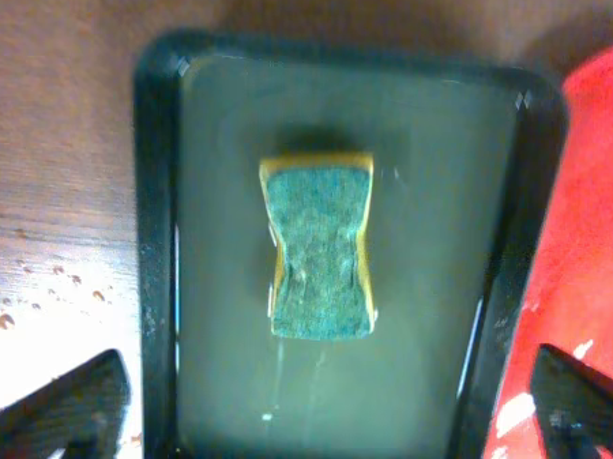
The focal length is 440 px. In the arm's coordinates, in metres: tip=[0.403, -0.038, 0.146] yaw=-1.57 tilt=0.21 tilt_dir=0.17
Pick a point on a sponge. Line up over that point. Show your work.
Sponge: pixel (318, 185)
Spot straight below the gripper: (340, 221)
Error right in the image ≈ -0.011 m
Error up in the image ≈ 0.017 m
Image right, in the arm's axes = (cos(yaw), sin(yaw)) = (cos(-1.57), sin(-1.57)) = (0.001, -1.000)
Image up, in the arm's axes = (-sin(yaw), cos(yaw)) = (1.000, 0.001)
Move = error right × image right + error up × image up = -0.011 × (0.001, -1.000) + 0.017 × (1.000, 0.001) = (0.017, 0.011) m
New position = tip + move = (0.403, -0.038) + (0.017, 0.011) = (0.420, -0.027) m
Distance to move = √(0.017² + 0.011²) = 0.02025 m
Lined up to begin with (within 0.02 m)? 0.02025 ≥ 0.02, so no
